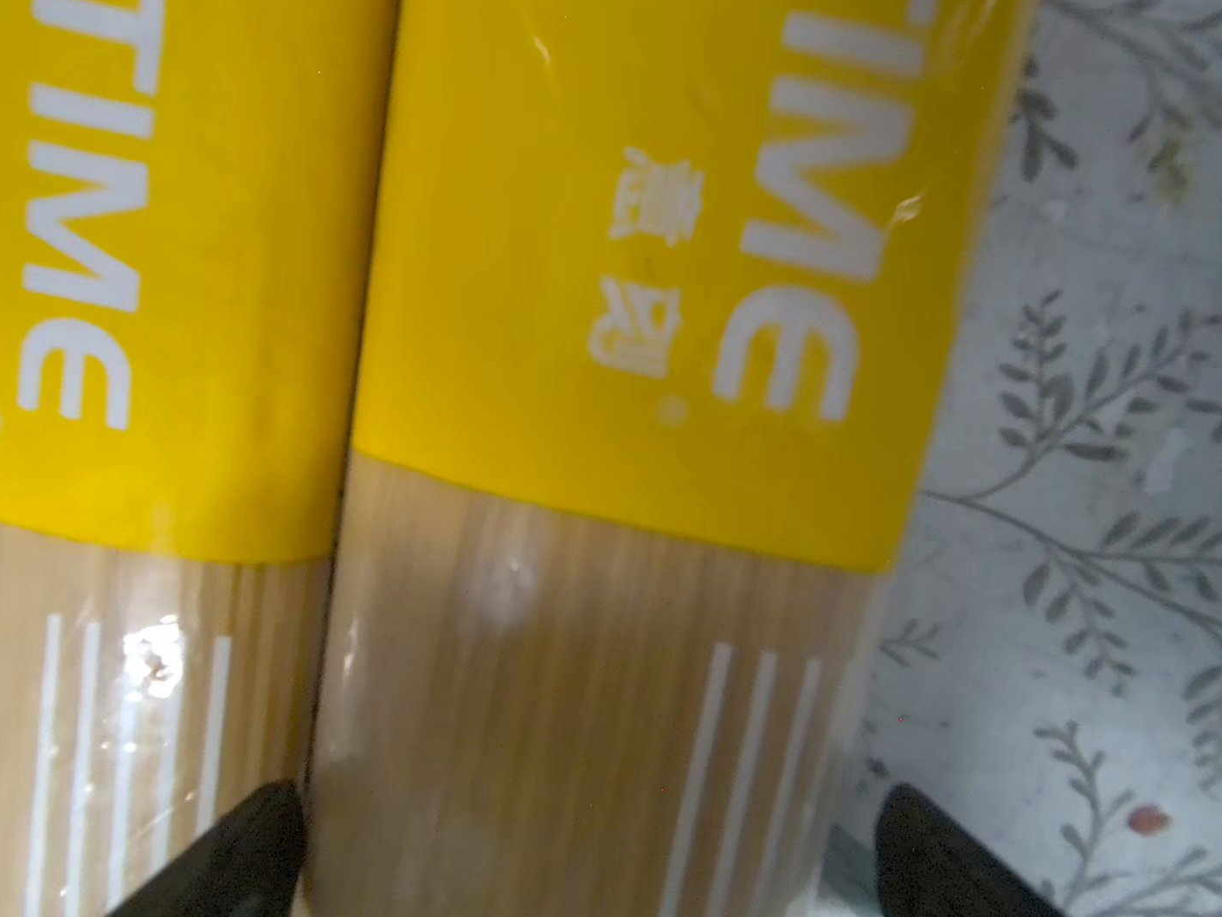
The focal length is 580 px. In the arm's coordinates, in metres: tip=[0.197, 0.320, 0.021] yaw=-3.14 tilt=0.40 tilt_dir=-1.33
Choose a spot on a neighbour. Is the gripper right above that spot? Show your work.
Neighbour: at (59, 249)
Spot straight below the gripper: (584, 818)
Gap right in the picture: about -0.067 m
Gap up in the picture: about 0.080 m
Picture right, in the arm's axes = (cos(yaw), sin(yaw)) = (cos(-3.14), sin(-3.14)) = (-1.000, -0.002)
Picture up, in the arm's axes = (-sin(yaw), cos(yaw)) = (0.002, -1.000)
Move = gap right * picture right + gap up * picture up = -0.067 * (-1.000, -0.002) + 0.080 * (0.002, -1.000) = (0.067, -0.080) m
Target = tip + move = (0.197, 0.320) + (0.067, -0.080) = (0.264, 0.240) m
Length of the move = sqrt(0.067^2 + (-0.080)^2) = 0.104 m
Lined up (within 0.02 m)? 0.104 >= 0.02, so no
